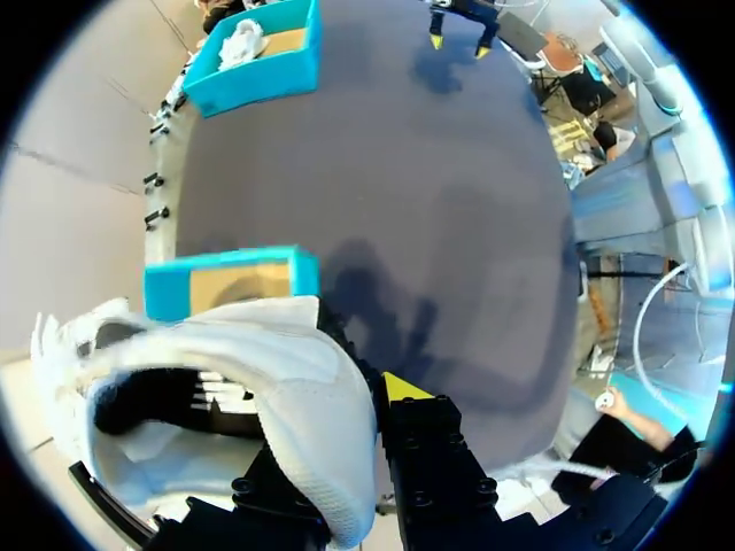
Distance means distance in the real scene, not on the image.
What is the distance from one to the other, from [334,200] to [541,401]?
69.5 cm

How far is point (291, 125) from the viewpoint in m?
0.431

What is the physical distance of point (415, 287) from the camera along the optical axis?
0.441m

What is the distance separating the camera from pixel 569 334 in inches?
17.81

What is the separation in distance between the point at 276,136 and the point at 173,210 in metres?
0.298

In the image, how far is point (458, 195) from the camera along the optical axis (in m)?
0.442

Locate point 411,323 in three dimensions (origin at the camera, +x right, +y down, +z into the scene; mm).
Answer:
(85, 79, 441)

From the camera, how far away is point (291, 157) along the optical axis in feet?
1.416

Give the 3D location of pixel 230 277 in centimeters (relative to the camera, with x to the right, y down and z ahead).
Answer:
(-26.5, -0.7, 42.4)

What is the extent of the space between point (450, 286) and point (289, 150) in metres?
0.421

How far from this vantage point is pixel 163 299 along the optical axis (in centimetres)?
33.7

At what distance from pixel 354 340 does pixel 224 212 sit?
0.369 m

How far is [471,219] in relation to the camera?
443 millimetres

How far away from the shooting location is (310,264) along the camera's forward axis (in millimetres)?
391

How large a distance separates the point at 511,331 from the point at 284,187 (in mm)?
555

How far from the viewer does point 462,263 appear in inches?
17.45

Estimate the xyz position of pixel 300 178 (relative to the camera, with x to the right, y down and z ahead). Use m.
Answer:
(-0.128, -0.199, 0.433)

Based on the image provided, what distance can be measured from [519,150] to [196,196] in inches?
30.21
